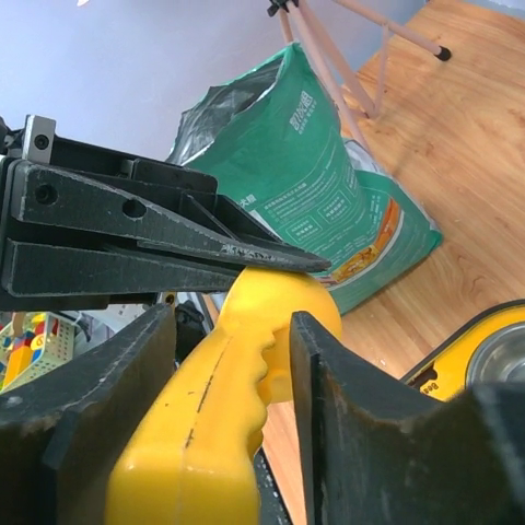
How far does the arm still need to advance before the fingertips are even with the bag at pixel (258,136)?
26.0 cm.
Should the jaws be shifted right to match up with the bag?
Yes.
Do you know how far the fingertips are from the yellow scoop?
7.5 cm.
